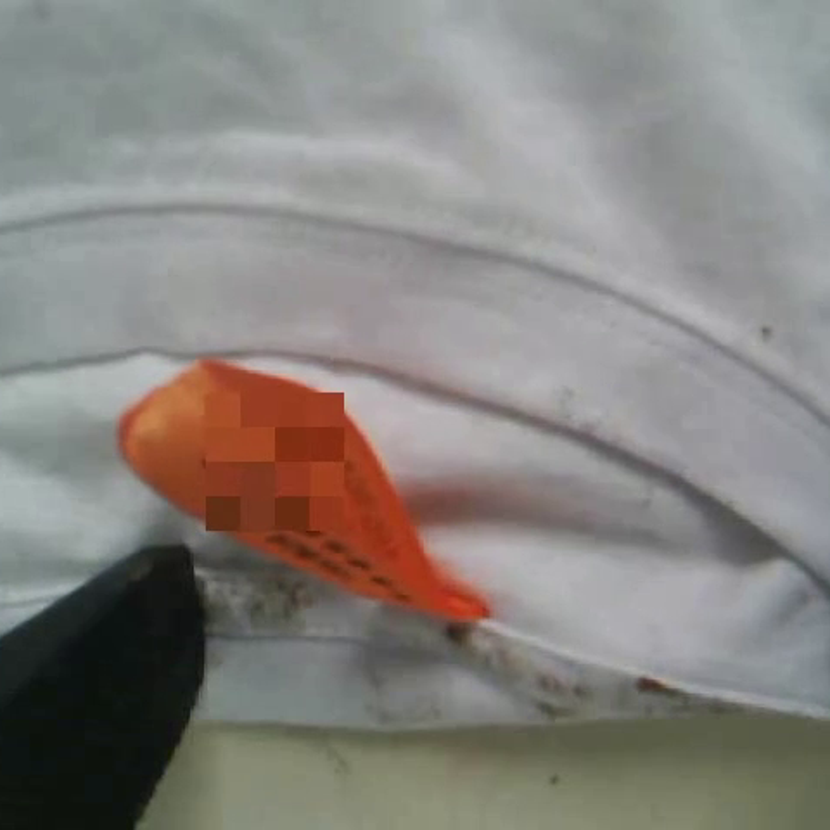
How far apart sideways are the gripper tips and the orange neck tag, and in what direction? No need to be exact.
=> left 3 cm
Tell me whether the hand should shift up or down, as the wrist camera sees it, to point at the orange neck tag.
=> up
